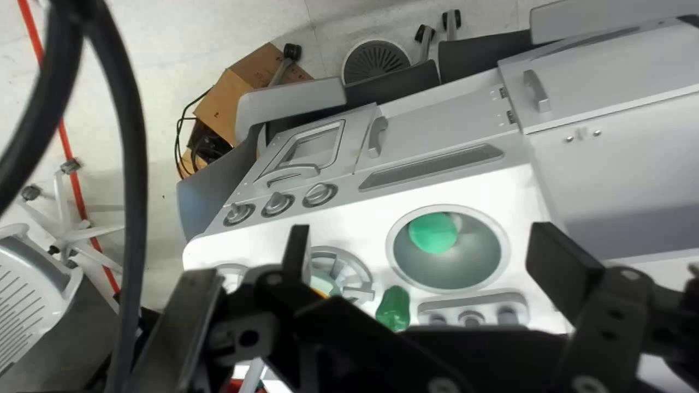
Question: whats closer to the camera the point at column 238, row 130 or the pale floor @ column 163, row 33
Answer in JSON.
Answer: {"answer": "point at column 238, row 130"}

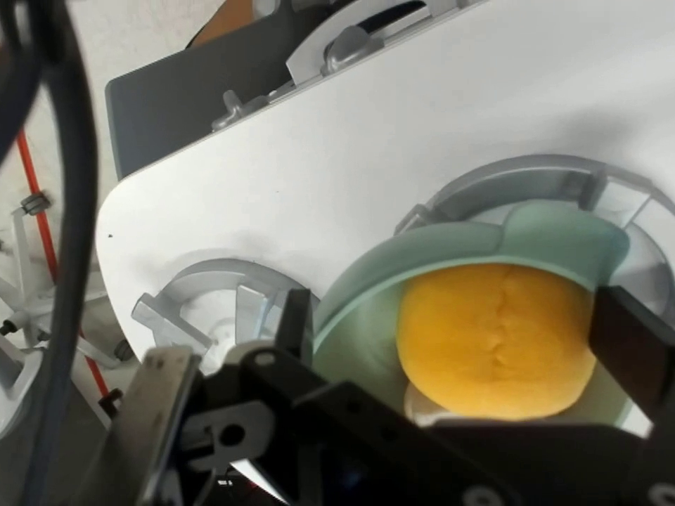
Question: whats closer to the camera the point at column 196, row 53 or the pale-green bowl @ column 433, row 244
Answer in JSON.
Answer: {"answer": "pale-green bowl @ column 433, row 244"}

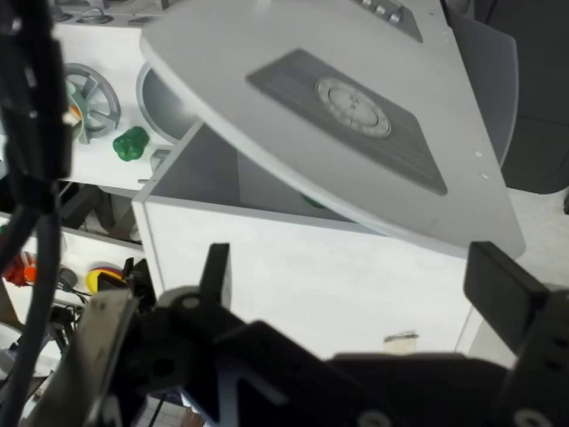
Question: whats closer to the camera the fridge @ column 326, row 285 or the point at column 134, row 25
Answer in JSON.
Answer: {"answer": "fridge @ column 326, row 285"}

